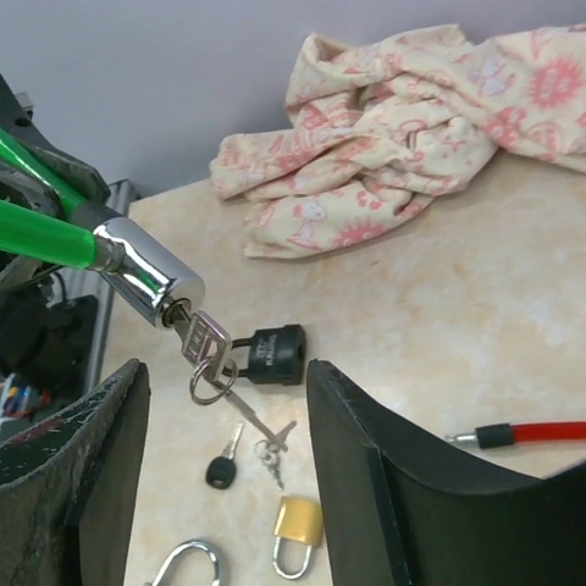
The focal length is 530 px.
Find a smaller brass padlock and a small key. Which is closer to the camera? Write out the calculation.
Smaller brass padlock: pixel (298, 521), depth ≈ 41.2 cm
Small key: pixel (219, 476), depth ≈ 46.5 cm
Depths: 41.2 < 46.5
Closer to the camera: smaller brass padlock
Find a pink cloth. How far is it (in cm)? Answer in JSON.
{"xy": [407, 106], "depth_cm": 54.1}
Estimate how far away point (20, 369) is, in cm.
54.0
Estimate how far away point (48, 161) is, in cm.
21.1
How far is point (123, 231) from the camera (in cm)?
17.3
